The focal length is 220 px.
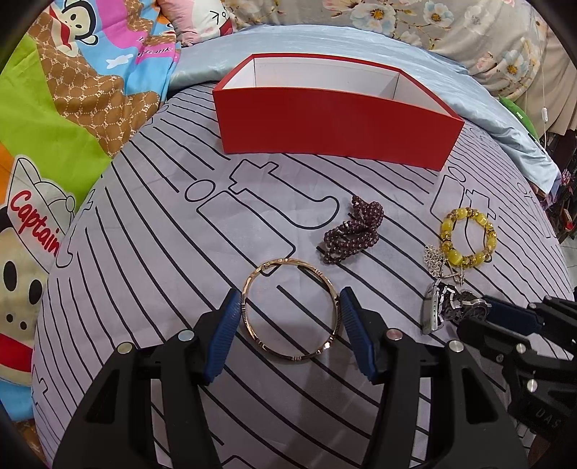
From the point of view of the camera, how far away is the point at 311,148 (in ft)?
0.62

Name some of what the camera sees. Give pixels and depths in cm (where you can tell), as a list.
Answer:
- cartoon quilt (72, 119)
- gold bangle (285, 262)
- empty red box (335, 123): 16.2 cm
- yellow bead bracelet (458, 215)

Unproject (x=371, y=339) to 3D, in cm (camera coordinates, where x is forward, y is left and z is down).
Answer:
(7.4, -3.2, 4.0)

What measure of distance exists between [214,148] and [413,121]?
18.6 centimetres

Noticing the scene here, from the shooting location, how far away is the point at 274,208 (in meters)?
0.16

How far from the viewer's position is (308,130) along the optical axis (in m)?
0.17

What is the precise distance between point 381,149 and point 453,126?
0.260 feet

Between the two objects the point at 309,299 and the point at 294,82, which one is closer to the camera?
the point at 309,299

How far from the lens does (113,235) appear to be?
142mm

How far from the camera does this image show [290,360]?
105 millimetres

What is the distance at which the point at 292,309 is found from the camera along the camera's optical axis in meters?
0.12

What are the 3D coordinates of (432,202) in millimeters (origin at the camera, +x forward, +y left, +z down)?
(165, -127, -28)

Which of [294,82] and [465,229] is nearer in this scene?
[465,229]

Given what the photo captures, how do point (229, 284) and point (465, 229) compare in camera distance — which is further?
point (465, 229)

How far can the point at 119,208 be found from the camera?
0.515 feet

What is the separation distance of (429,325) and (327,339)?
0.210ft

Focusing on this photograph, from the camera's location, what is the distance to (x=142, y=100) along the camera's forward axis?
0.884 feet

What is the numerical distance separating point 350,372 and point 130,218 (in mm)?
196
